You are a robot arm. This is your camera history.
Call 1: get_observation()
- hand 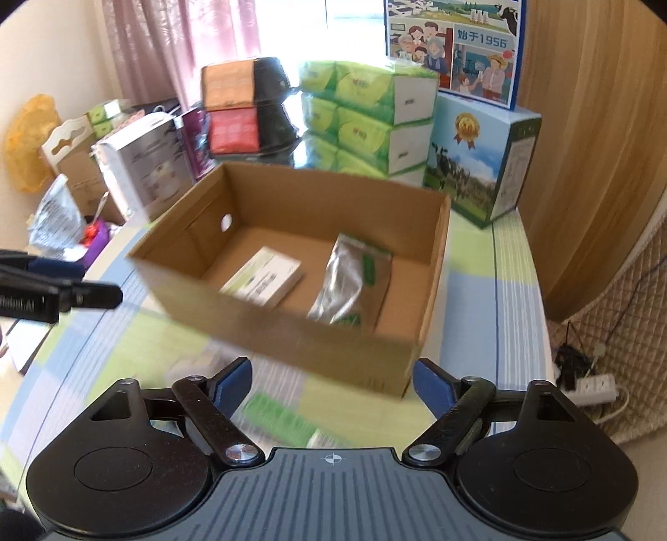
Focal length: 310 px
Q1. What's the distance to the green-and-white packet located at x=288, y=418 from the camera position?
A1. I'd say 264 mm.

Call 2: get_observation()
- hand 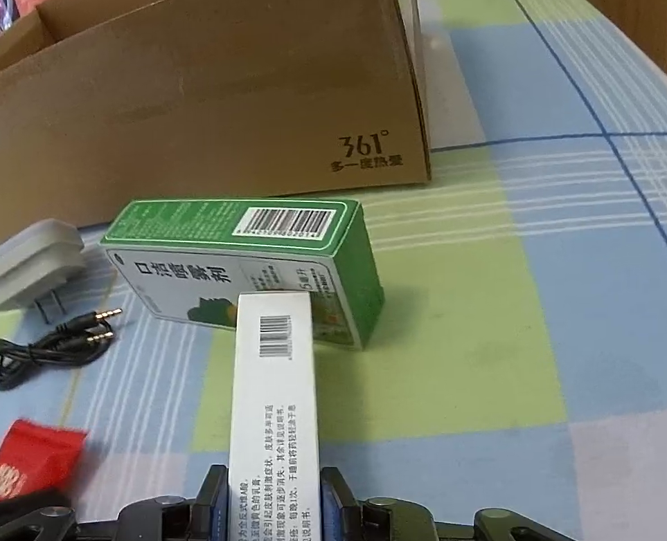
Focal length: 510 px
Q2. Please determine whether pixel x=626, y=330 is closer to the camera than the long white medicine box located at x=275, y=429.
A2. no

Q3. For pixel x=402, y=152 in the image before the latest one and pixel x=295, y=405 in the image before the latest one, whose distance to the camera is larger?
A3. That's pixel x=402, y=152 in the image before the latest one.

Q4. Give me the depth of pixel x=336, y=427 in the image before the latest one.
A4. 307 mm or so.

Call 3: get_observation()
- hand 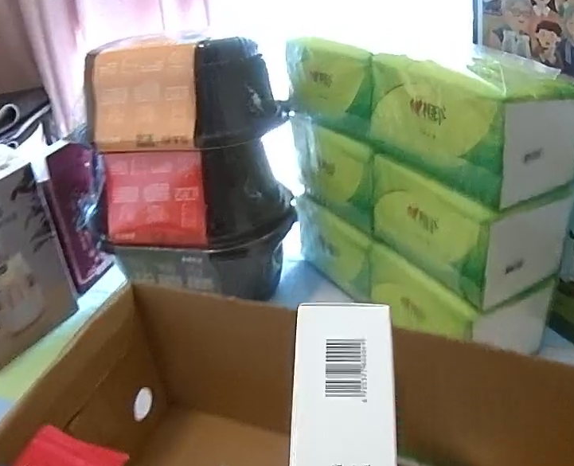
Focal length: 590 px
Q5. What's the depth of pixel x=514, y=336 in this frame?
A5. 449 mm.

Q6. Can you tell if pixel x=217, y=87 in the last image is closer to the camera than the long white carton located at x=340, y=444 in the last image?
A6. no

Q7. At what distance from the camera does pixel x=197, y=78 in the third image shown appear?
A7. It's 475 mm away.

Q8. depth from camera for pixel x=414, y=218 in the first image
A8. About 385 mm from the camera.

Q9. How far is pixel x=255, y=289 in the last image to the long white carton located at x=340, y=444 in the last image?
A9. ~453 mm

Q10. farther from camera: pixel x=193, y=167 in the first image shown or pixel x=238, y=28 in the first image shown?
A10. pixel x=238, y=28 in the first image shown

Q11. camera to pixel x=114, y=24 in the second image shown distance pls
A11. The depth is 207 mm.

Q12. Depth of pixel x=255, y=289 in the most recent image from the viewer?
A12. Somewhere near 573 mm.

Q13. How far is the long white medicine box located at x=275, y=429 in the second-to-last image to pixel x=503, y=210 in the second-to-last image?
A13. I'd say 169 mm.

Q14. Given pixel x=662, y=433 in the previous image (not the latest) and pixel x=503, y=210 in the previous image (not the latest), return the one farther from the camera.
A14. Looks like pixel x=503, y=210 in the previous image (not the latest).

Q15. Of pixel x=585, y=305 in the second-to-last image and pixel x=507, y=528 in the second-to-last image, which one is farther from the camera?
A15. It's pixel x=585, y=305 in the second-to-last image.

